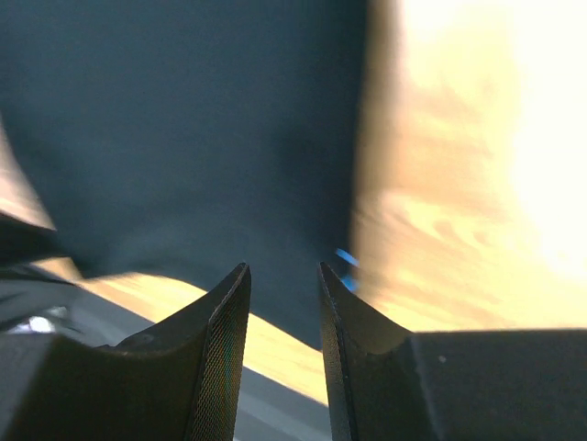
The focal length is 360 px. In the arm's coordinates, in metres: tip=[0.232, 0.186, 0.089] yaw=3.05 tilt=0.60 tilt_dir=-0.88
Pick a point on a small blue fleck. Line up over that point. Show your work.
Small blue fleck: at (344, 258)
Going straight down, the gripper lands at: (335, 211)
Offset right in the picture ≈ 0.006 m
Offset up in the picture ≈ -0.032 m
Picture right, in the arm's axes = (cos(yaw), sin(yaw)) = (cos(3.05), sin(3.05)) = (-0.996, 0.091)
Picture up, in the arm's axes = (-sin(yaw), cos(yaw)) = (-0.091, -0.996)
Move = offset right × picture right + offset up × picture up = 0.006 × (-0.996, 0.091) + (-0.032) × (-0.091, -0.996) = (-0.003, 0.032) m
New position = tip + move = (0.232, 0.186) + (-0.003, 0.032) = (0.229, 0.218) m
Length of the move = √((-0.003)² + 0.032²) = 0.032 m
Lined up to begin with (within 0.02 m)? 0.032 ≥ 0.02, so no
